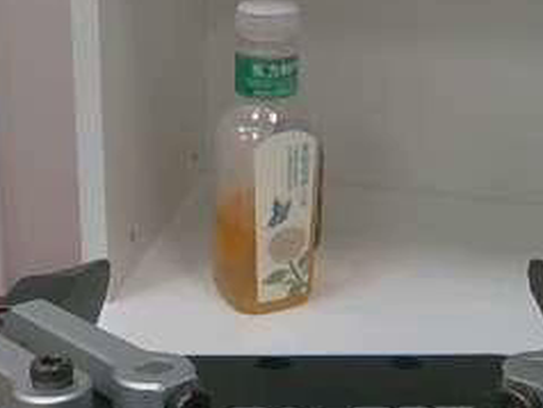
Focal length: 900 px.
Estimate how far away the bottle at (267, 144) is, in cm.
59.5
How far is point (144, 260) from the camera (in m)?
0.662
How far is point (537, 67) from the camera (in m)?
0.742
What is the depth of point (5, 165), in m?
0.875
